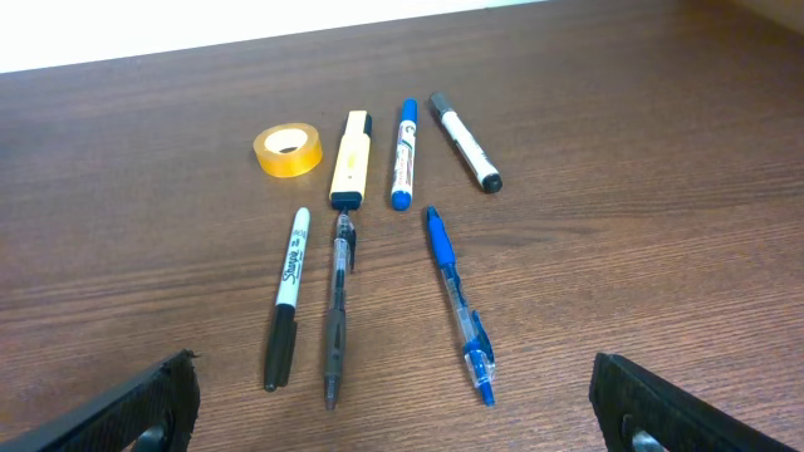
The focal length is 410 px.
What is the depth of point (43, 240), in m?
0.312
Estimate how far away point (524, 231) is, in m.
0.291
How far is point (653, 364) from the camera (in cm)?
22.1
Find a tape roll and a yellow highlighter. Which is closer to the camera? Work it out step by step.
Tape roll: pixel (289, 143), depth ≈ 35.6 cm
Yellow highlighter: pixel (347, 190), depth ≈ 31.0 cm
Compare the depths: 31.0 < 35.6
Answer: yellow highlighter
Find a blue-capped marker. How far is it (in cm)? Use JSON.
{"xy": [479, 353], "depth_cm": 22.1}
